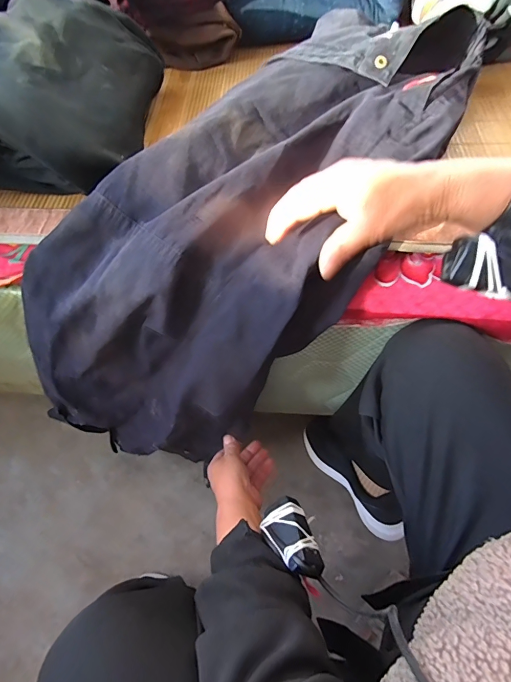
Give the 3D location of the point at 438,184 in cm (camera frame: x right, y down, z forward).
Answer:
(12.8, -11.0, 28.3)

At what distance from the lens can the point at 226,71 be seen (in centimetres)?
59.0

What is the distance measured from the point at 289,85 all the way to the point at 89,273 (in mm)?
298

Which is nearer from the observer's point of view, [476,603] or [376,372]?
[476,603]

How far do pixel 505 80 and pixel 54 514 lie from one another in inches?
41.44

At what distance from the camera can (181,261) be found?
0.352 meters

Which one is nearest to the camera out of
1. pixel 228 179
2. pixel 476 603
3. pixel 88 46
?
pixel 476 603

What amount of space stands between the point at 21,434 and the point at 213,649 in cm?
71.6

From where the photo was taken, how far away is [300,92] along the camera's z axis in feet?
1.407

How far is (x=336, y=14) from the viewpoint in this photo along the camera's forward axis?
0.492m

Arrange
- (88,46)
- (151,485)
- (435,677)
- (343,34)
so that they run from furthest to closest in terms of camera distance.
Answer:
(151,485), (343,34), (88,46), (435,677)

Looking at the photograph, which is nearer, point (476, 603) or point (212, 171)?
point (476, 603)

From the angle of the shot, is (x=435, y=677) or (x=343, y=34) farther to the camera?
(x=343, y=34)

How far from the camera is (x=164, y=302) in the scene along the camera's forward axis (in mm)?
360

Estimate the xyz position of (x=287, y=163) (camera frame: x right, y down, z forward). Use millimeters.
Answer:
(30, -171, 377)

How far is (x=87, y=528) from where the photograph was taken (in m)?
0.731

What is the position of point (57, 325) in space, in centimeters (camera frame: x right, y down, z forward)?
(-20.6, -1.6, 38.8)

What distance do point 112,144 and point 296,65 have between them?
0.757 feet

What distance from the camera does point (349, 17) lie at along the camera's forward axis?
0.474 meters

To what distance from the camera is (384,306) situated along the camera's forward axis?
399 millimetres

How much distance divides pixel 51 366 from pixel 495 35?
2.489 feet

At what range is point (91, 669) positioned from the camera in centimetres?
26.8

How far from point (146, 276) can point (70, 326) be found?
0.108 meters
